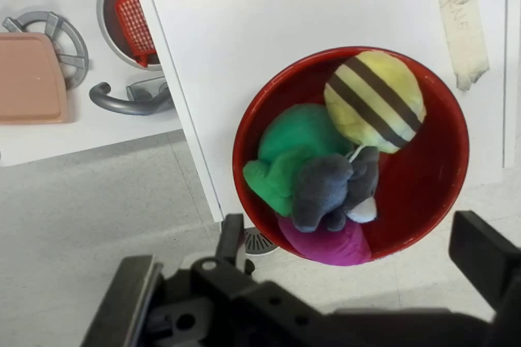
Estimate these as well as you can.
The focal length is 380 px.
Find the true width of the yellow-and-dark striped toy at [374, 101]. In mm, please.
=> 49 mm
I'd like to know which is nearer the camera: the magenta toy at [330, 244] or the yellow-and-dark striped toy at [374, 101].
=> The yellow-and-dark striped toy
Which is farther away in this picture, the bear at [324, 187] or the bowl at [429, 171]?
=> The bowl
